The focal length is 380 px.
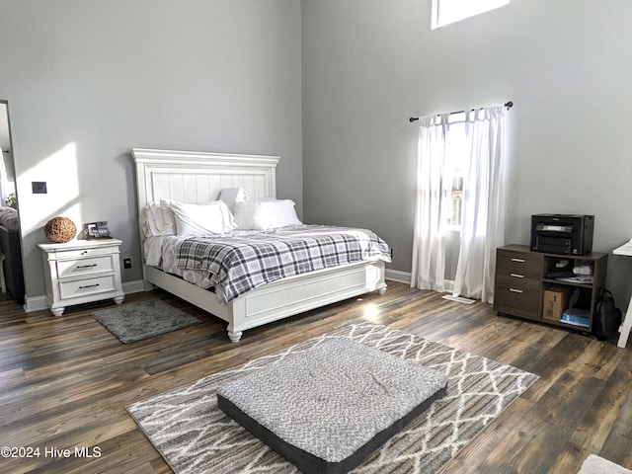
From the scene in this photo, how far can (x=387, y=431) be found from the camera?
175cm

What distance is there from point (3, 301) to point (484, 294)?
16.1ft

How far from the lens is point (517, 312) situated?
3.31m

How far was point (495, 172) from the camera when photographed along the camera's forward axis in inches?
145

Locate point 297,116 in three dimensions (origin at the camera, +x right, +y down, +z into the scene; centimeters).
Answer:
(-27, -178, 564)

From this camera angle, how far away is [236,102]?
4.94 metres

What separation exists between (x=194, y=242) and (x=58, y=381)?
1428 millimetres

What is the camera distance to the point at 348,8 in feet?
15.9

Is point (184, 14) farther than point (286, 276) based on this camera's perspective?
Yes

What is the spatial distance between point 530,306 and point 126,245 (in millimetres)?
4054

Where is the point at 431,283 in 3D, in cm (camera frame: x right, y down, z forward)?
(129, 53, 431)

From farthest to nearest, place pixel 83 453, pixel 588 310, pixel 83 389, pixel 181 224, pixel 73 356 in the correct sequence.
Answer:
pixel 181 224
pixel 588 310
pixel 73 356
pixel 83 389
pixel 83 453

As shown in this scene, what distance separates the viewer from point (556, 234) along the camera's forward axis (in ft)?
10.1

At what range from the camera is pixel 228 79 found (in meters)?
4.83

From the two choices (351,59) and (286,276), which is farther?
(351,59)

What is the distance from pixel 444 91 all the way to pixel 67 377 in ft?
13.6

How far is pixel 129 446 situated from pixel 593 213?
3.68 m

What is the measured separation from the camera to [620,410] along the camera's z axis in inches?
78.6

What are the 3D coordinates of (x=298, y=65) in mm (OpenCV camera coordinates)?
(-251, -2486, 5559)

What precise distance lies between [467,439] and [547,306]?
1858mm

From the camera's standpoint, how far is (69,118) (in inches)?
147

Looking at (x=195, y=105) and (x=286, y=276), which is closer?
(x=286, y=276)

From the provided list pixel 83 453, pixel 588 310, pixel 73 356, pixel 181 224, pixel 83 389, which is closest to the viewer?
pixel 83 453
